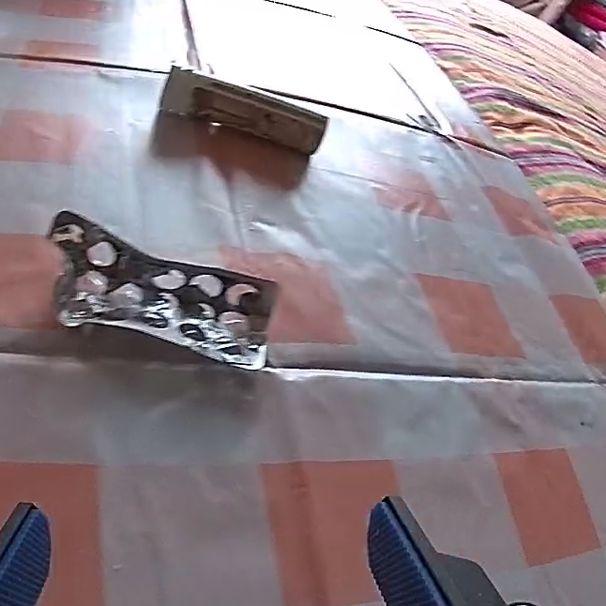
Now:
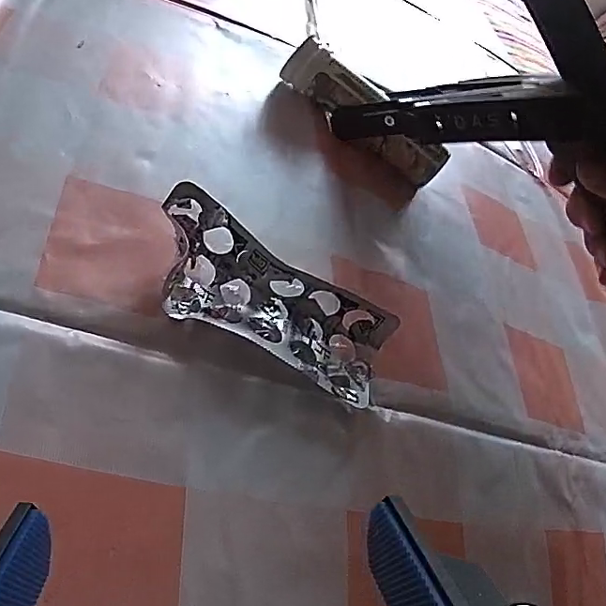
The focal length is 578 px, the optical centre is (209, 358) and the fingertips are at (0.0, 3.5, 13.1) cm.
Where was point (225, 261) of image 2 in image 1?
[112, 270]
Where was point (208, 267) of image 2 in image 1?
[100, 279]
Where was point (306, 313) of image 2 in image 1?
[195, 300]
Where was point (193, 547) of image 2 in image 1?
[111, 514]
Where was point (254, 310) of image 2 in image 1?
[144, 306]
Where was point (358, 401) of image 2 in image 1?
[253, 365]
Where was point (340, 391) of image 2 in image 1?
[233, 359]
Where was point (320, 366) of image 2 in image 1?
[210, 341]
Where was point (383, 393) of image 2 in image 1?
[283, 355]
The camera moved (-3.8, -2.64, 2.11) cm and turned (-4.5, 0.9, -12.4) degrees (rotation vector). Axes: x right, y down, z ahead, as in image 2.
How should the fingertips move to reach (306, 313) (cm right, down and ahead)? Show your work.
Match in image 1: (195, 300)
Lens distortion: small
Without the rotation = (195, 300) rotated by (4.5, -0.9, 12.4) degrees = (204, 251)
Shift in x = 204 - 306 = -102 px
Pixels from centre = 204 - 209 = -5 px
Depth = (focal length * move right - pixels from centre * move ahead) / shift = (578 * (-3.8) - (-5) * 2.11) / (-102) = (-2196.4 - (-10.55)) / (-102) = -2185.85 / (-102) = 21.4 cm
Right of the camera = (x - centre x) * depth / focal length = (306 - 209) * 21.4 / 578 = 3.6 cm
Down from the camera = (y - centre y) * depth / focal length = (313 - 358) * 21.4 / 578 = -1.7 cm
Offset = (right, down, depth) - fingertips = (3.6, -1.7, 21.4) - (0.0, 3.5, 13.1) = (3.6, -5.2, 8.3) cm
If I closed now, would that point be between the fingertips? no
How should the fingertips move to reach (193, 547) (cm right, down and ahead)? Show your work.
Match in image 1: (111, 514)
Lens distortion: small
Without the rotation = (111, 514) rotated by (4.5, -0.9, 12.4) degrees = (77, 442)
Shift in x = 77 - 193 = -116 px
Pixels from centre = 77 - 209 = -132 px
Depth = (focal length * move right - pixels from centre * move ahead) / shift = (578 * (-3.8) - (-132) * 2.11) / (-116) = (-2196.4 - (-278.52)) / (-116) = -1917.88 / (-116) = 16.5 cm
Right of the camera ~ -0.5 cm
Down from the camera ~ 5.6 cm
Offset = (right, down, depth) - fingertips = (-0.5, 5.6, 16.5) - (0.0, 3.5, 13.1) = (-0.5, 2.1, 3.4) cm
If I closed now, would that point be between the fingertips? no
